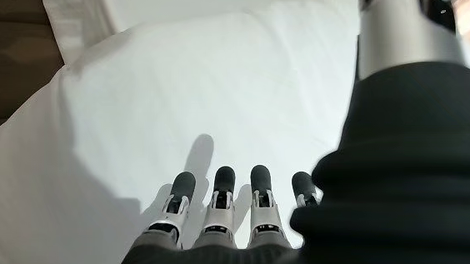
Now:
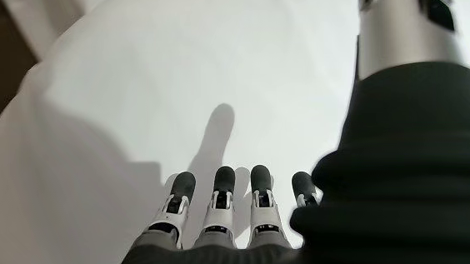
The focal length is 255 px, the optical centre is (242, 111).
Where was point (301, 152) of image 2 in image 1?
[279, 178]
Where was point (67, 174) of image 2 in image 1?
[70, 162]
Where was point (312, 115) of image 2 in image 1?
[294, 147]
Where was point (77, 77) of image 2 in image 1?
[98, 84]
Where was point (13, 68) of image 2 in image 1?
[38, 73]
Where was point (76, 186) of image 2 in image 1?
[75, 174]
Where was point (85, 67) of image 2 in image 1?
[106, 77]
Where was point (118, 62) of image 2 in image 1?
[135, 76]
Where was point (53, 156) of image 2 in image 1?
[62, 145]
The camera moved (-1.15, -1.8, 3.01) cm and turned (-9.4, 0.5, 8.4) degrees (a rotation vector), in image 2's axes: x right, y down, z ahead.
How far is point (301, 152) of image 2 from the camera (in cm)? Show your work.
Same point in image 1: (279, 178)
Lens distortion: small
Corrected for the turn = (279, 178) rotated by (9.4, -0.5, -8.4) degrees = (282, 129)
Shift in y = 129 - 152 = -23 px
Pixels from centre = 129 - 111 = 18 px
Depth = (focal length × move down - pixels from centre × move ahead) / shift = (255 × (-1.8) - 18 × 3.01) / (-23) = (-459 - 54.18) / (-23) = -513.18 / (-23) = 22.3 cm
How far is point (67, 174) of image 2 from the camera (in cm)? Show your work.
Same point in image 1: (70, 162)
Lens distortion: small
Corrected for the turn = (70, 162) rotated by (9.4, -0.5, -8.4) degrees = (77, 144)
Shift in y = 144 - 174 = -30 px
Pixels from centre = 144 - 111 = 33 px
Depth = (focal length × move down - pixels from centre × move ahead) / shift = (255 × (-1.8) - 33 × 3.01) / (-30) = (-459 - 99.33) / (-30) = -558.33 / (-30) = 18.6 cm
